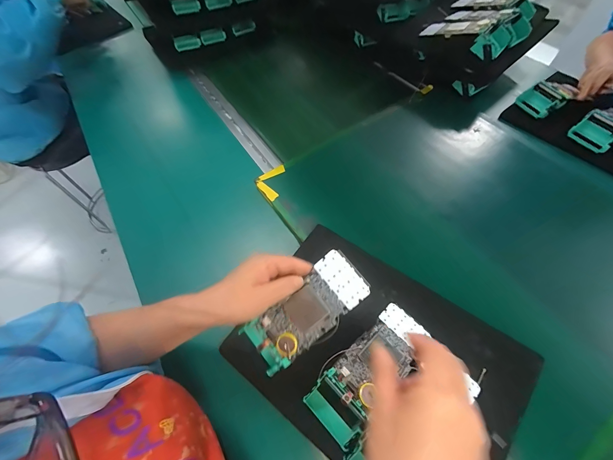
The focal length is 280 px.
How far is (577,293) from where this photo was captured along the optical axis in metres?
0.512

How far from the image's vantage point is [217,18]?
0.802m

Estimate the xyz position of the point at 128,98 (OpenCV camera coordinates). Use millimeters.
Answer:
(-609, -449, 964)

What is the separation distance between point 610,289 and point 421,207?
1.123ft

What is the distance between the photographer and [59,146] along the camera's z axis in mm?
990

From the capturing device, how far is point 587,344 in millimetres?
463

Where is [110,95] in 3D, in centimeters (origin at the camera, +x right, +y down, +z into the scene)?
(-64.8, -44.6, 93.1)

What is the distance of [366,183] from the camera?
621 millimetres

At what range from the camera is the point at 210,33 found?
82.5cm

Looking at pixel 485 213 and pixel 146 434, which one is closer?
pixel 146 434

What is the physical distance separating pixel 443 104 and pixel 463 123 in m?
0.065

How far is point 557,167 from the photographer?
559 millimetres

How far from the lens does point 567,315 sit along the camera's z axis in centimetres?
50.6

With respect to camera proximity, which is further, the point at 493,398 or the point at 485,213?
the point at 485,213

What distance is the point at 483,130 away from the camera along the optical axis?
1.941 feet

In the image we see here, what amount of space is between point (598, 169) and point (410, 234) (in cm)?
37.9

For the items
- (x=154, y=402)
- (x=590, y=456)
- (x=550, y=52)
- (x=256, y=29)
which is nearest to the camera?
(x=154, y=402)

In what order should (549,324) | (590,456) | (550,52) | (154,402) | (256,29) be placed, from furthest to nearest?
(550,52) → (256,29) → (549,324) → (590,456) → (154,402)

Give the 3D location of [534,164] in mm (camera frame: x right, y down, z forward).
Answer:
(468, -134, 573)

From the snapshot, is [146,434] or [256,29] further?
[256,29]

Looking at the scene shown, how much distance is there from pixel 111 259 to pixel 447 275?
1532 mm

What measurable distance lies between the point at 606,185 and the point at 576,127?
12.8 centimetres

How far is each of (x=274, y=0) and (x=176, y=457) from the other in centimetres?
125.5
